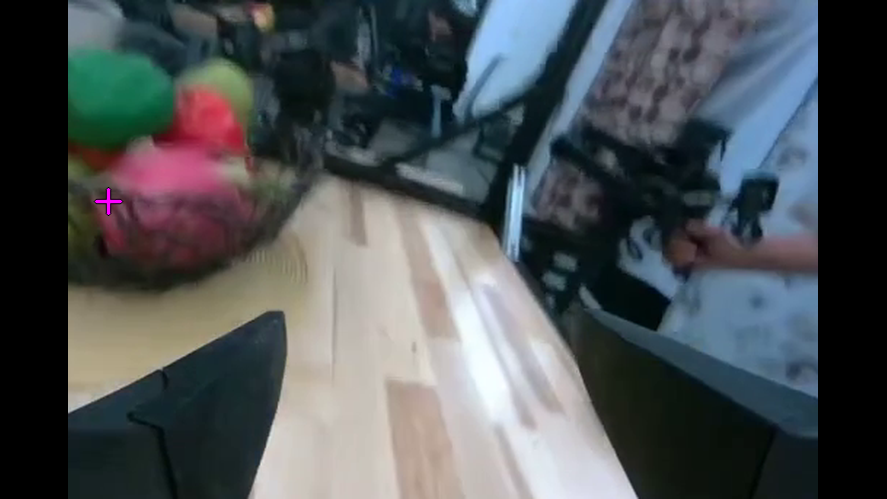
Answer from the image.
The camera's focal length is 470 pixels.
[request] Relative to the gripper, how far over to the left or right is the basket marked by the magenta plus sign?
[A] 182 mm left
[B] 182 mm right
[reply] [A] 182 mm left
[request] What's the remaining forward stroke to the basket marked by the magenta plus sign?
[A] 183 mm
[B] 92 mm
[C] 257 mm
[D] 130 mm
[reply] [A] 183 mm
